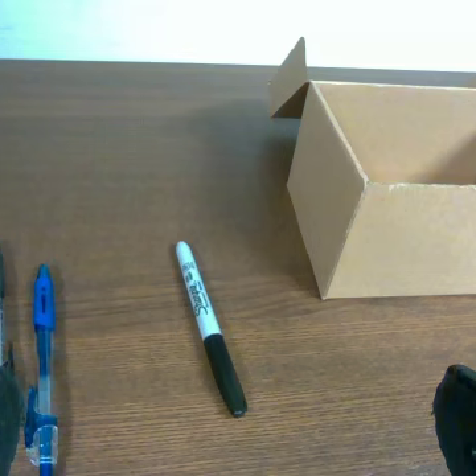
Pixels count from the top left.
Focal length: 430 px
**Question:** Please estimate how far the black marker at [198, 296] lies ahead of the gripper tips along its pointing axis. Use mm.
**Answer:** 164 millimetres

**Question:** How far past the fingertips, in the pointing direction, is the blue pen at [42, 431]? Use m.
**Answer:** 0.076 metres

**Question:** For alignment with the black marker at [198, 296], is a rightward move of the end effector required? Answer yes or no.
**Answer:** No

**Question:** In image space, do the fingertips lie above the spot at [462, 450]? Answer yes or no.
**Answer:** Yes

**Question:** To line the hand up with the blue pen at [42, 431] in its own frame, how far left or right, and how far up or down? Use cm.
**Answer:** 9.5 centimetres left and 10.6 centimetres down

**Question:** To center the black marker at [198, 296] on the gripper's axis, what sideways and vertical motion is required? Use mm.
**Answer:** 24 millimetres left and 85 millimetres down

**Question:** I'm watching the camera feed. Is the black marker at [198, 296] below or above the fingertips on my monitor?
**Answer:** Above

